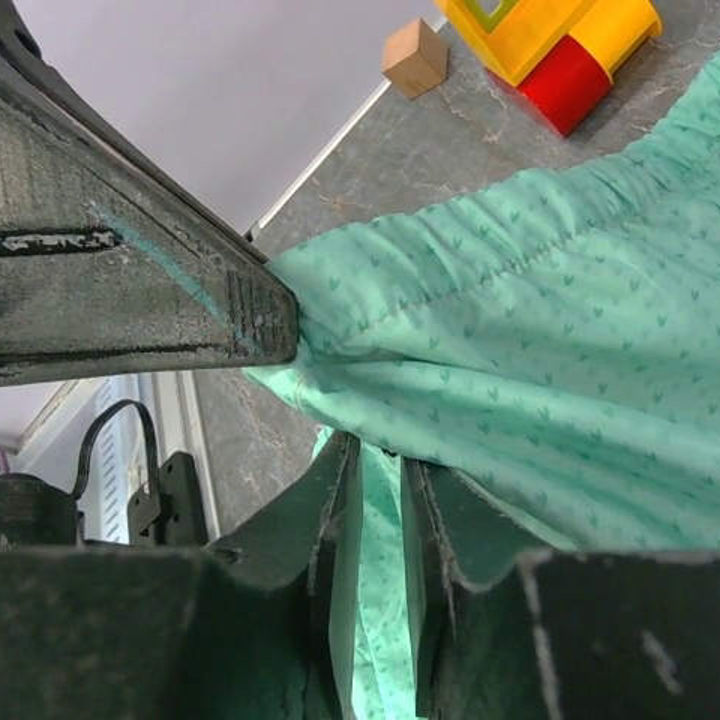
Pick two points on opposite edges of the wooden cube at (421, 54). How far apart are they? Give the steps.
Real size ≈ 4.2 cm
Endpoints: (387, 78), (443, 40)
Size in pixels = √((443 − 387)² + (78 − 40)²) = 68 px
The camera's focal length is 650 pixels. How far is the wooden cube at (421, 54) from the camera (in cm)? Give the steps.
Distance from the camera = focal length × real size / size in pixels = 650 × 4.2 / 68 = 40.1 cm
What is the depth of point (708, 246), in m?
0.174
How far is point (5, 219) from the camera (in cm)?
11.2
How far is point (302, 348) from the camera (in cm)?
12.7
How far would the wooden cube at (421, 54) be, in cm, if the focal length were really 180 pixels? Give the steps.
Distance from the camera = focal length × real size / size in pixels = 180 × 4.2 / 68 = 11.1 cm
